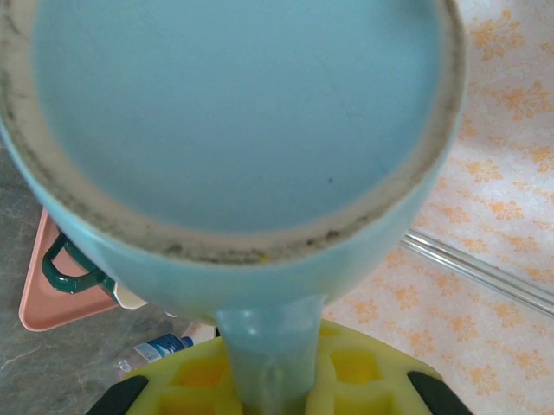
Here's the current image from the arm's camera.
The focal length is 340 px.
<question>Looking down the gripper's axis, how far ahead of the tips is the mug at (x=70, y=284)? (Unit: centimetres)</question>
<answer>Approximately 14.3 cm</answer>
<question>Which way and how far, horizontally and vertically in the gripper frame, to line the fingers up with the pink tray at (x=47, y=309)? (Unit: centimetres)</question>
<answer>Left by 25.6 cm; down by 19.3 cm</answer>
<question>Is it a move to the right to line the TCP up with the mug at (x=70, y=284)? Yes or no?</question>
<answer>No</answer>
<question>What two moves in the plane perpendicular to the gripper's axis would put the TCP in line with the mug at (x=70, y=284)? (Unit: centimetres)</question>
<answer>Left by 16.4 cm; down by 10.0 cm</answer>
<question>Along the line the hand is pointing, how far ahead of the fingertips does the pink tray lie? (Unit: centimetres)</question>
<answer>Approximately 21.7 cm</answer>
